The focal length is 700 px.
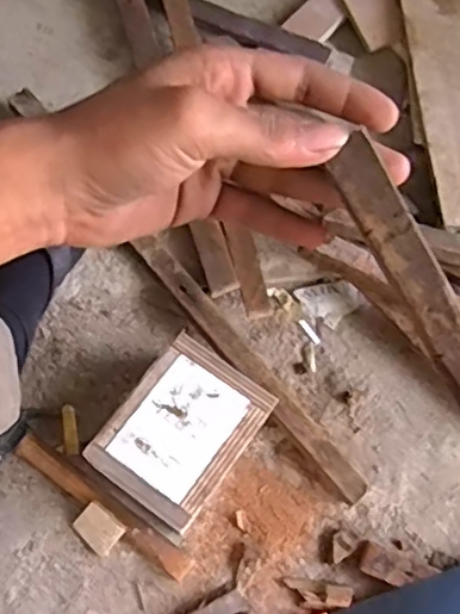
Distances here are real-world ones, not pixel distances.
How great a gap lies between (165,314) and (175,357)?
0.124 meters

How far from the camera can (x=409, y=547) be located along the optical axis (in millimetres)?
749

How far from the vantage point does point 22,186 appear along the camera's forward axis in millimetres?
266

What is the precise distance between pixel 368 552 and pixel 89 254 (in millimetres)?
444

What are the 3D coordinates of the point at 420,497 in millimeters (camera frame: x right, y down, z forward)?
(206, 209, 766)

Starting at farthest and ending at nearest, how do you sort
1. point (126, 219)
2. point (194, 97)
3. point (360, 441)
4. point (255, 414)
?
point (360, 441) → point (255, 414) → point (126, 219) → point (194, 97)

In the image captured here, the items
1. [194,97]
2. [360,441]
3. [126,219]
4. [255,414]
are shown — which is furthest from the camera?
[360,441]

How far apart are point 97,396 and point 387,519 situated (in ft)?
1.140

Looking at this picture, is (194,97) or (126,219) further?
(126,219)

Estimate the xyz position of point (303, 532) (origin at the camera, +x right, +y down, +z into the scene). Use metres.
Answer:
(0.079, 0.245, 0.750)

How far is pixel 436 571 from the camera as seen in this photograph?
2.415 feet

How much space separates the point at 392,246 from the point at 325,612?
538 millimetres

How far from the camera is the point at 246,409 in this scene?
68.0 cm

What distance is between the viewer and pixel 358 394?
0.801 metres

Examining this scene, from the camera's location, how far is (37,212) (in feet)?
0.906

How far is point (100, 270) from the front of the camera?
794 mm

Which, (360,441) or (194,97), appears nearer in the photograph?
(194,97)

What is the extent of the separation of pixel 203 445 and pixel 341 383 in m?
0.211

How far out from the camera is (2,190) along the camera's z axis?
26.3 cm

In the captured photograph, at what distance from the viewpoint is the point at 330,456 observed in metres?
0.744

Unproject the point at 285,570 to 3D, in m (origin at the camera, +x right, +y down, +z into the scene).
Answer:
(0.058, 0.282, 0.734)

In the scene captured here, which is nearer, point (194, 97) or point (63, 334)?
point (194, 97)

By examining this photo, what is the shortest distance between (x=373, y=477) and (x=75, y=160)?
604 mm
